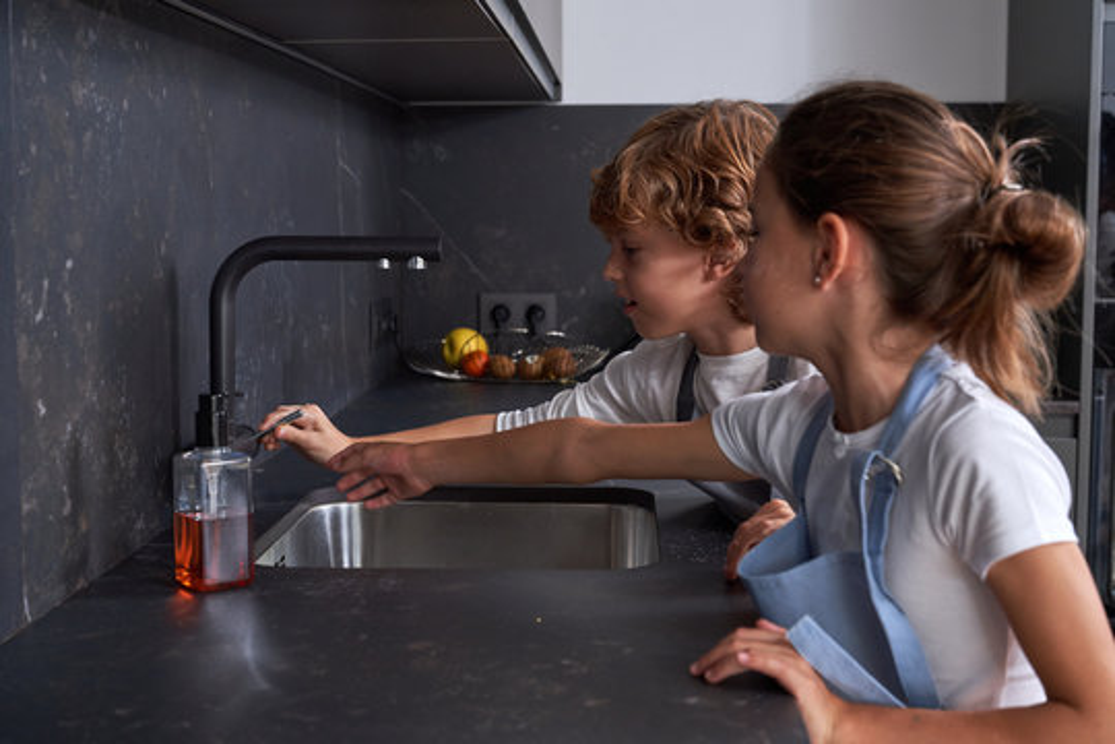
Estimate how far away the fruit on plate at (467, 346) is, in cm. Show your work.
Endpoints: (444, 360), (485, 338)
True size ≈ 10.2 cm
Size in the image = √((485 - 444)² + (360 - 338)²) = 47 px
Focal length ≈ 1210 px
Depth = focal length × true size / size in the image = 1210 × 10.2 / 47 = 262.6 cm
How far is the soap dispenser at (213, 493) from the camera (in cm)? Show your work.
Endpoints: (209, 393), (213, 592)
True size ≈ 17.1 cm
Size in the image = √((213 - 209)² + (592 - 393)²) = 199 px
Depth = focal length × true size / size in the image = 1210 × 17.1 / 199 = 104.0 cm
